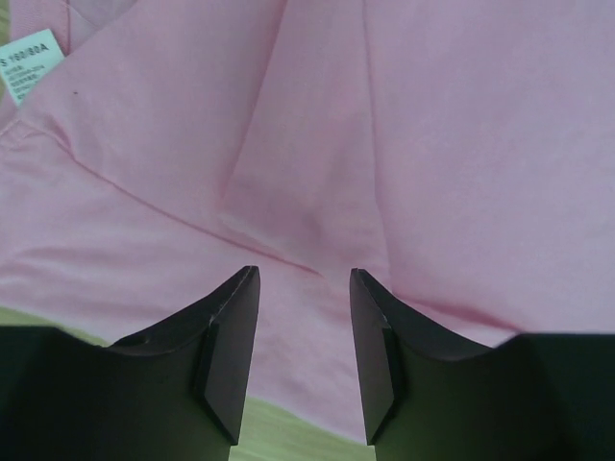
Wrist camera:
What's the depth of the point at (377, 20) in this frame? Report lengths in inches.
It's 6.8 inches away.
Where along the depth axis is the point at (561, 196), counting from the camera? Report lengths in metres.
Roughly 0.206 metres from the viewpoint.
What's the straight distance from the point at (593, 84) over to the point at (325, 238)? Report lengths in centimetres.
About 15.8 centimetres.
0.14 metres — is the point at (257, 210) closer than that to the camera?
Nope.
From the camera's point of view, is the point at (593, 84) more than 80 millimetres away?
Yep.
